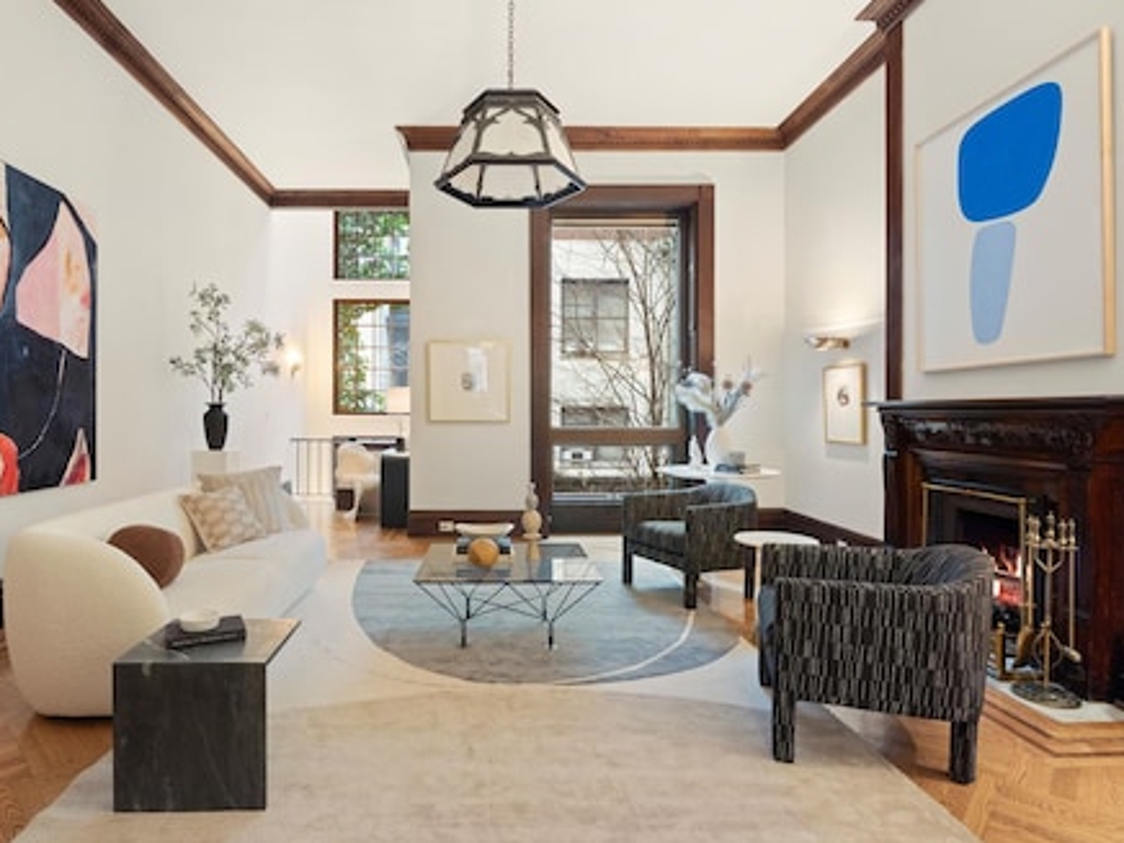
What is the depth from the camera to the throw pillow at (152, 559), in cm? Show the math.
Edge pixels: (116, 530), (175, 581)
Real size parallel to the image plane ~ 35.9 cm
Apparent size = sqrt((175 - 116)**2 + (581 - 530)**2) = 78 px
Focal length ~ 750 px
Distance = focal length * real size / apparent size = 750 * 35.9 / 78 = 345.2 cm
